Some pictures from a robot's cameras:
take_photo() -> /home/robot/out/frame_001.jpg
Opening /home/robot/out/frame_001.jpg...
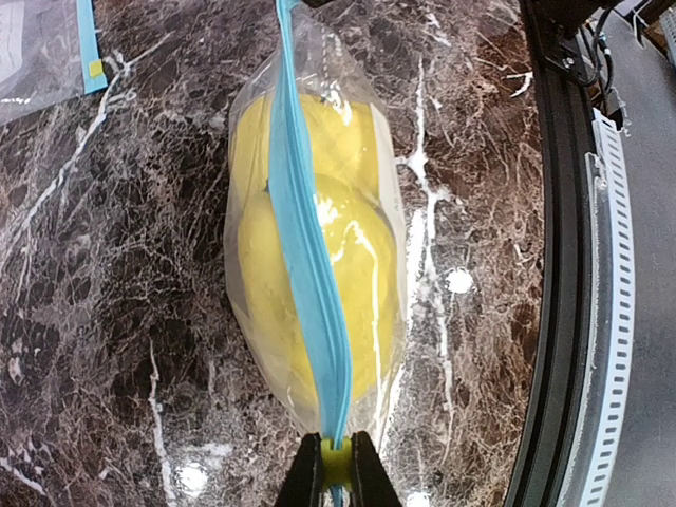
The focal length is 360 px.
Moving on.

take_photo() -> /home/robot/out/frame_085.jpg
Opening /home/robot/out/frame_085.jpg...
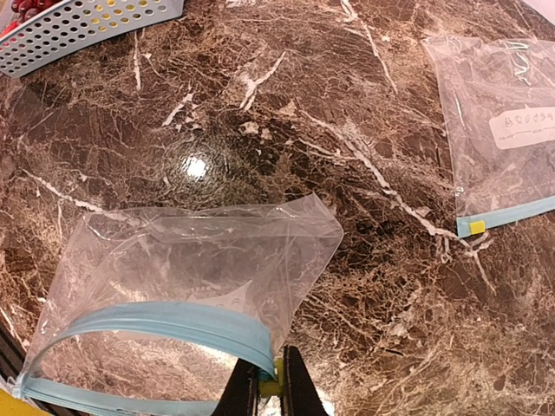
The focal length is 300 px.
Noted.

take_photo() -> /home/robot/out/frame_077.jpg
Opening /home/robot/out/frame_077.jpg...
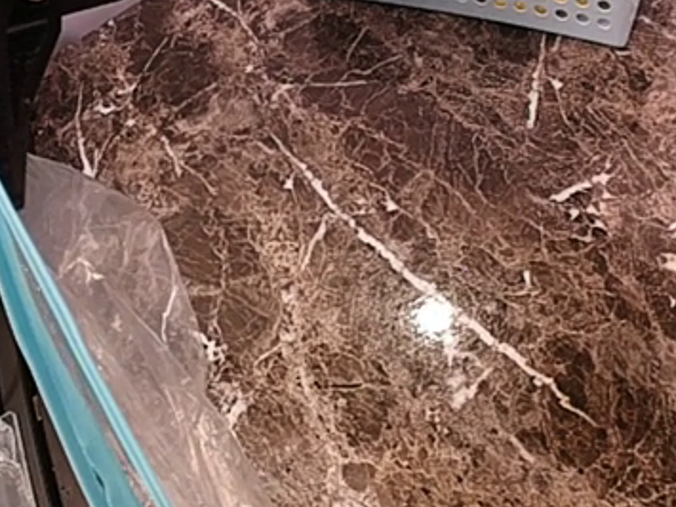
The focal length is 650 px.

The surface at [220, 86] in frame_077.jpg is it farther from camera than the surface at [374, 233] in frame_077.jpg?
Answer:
Yes
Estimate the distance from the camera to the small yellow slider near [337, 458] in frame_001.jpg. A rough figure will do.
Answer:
8 cm
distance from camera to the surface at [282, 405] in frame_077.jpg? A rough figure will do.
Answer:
34 cm
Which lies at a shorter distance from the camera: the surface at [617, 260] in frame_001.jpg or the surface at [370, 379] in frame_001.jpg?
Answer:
The surface at [370, 379] in frame_001.jpg
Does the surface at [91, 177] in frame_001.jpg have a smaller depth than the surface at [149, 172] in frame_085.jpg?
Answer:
Yes
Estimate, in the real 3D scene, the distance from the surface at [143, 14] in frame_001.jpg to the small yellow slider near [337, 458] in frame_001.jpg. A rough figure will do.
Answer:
32 cm
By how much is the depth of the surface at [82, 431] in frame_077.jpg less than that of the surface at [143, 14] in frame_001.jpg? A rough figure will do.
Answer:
13 cm
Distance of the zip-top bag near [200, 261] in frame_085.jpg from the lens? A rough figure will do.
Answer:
23 cm
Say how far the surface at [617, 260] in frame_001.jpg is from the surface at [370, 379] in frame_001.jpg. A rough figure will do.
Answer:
28 cm
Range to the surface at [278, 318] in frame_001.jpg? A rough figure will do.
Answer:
12 cm
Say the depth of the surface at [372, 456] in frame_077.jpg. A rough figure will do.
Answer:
32 cm
